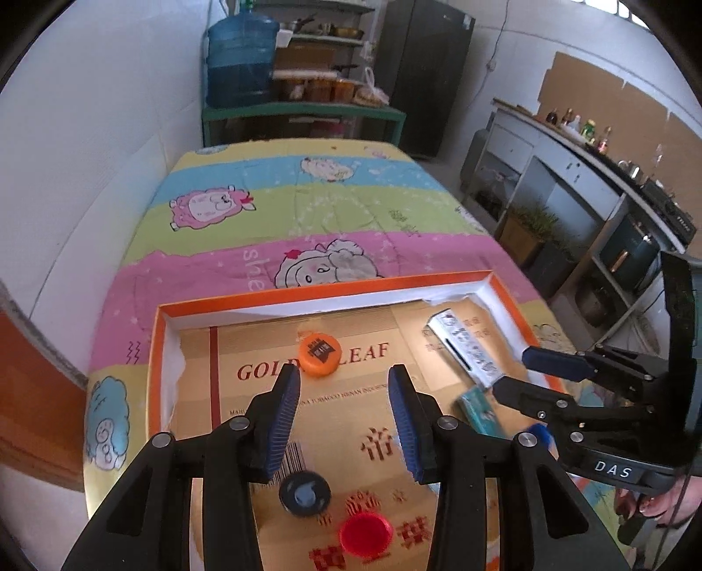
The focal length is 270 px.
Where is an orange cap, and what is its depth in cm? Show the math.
Location: (320, 352)
Edge pixels: (298, 354), (341, 354)
Span in the image = 341 - 298 = 43 px
Real span ≈ 2.9 cm
Depth = focal length · real span / span in the image = 270 · 2.9 / 43 = 18.2 cm
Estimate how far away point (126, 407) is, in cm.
13.8
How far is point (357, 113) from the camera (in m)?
0.891
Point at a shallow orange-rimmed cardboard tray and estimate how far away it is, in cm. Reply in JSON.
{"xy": [218, 352], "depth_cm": 18.3}
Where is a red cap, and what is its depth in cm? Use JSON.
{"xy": [367, 532], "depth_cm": 11.6}
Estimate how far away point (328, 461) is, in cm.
14.6
